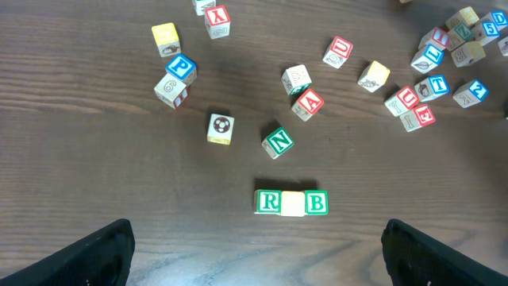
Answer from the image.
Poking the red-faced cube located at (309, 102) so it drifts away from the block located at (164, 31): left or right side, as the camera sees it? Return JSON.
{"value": "left"}

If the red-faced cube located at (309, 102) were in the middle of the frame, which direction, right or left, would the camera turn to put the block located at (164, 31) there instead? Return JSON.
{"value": "left"}

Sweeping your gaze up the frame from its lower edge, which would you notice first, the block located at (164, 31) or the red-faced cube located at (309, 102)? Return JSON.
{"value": "the red-faced cube"}

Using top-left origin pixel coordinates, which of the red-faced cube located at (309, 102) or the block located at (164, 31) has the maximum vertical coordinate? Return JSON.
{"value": "the red-faced cube"}

